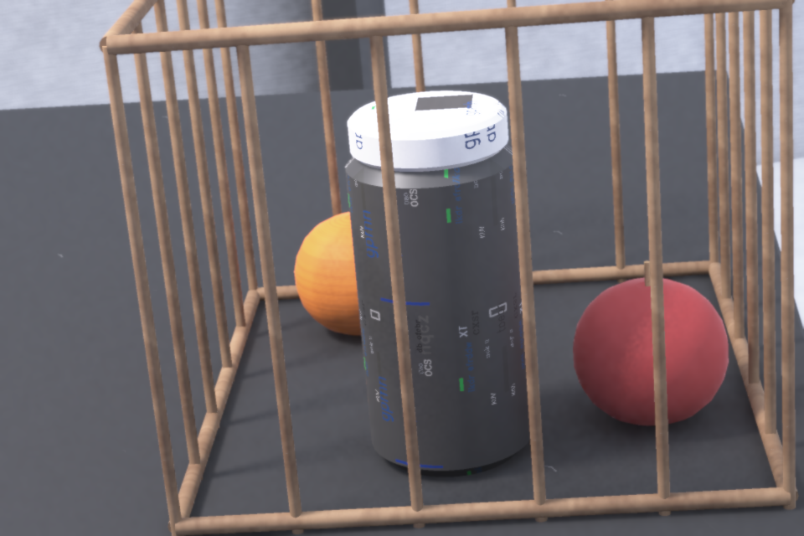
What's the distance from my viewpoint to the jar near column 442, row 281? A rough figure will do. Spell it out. sixty-eight centimetres
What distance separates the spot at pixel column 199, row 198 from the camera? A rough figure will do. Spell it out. one hundred nine centimetres
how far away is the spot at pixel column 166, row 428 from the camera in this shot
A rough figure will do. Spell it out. sixty-seven centimetres
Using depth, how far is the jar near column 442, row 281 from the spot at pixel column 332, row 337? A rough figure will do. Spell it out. nineteen centimetres
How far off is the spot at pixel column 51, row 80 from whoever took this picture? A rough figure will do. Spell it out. three hundred fifty-four centimetres
